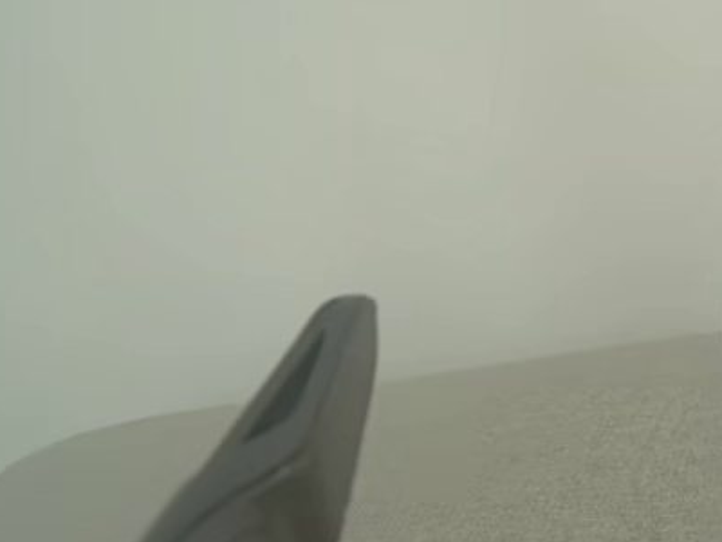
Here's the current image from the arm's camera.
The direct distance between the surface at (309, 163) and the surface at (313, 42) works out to 3.7 inches.
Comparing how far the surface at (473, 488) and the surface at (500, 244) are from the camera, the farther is the surface at (500, 244).
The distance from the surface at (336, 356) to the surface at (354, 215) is 24.5 inches.
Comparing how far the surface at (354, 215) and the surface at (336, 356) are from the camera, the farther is the surface at (354, 215).
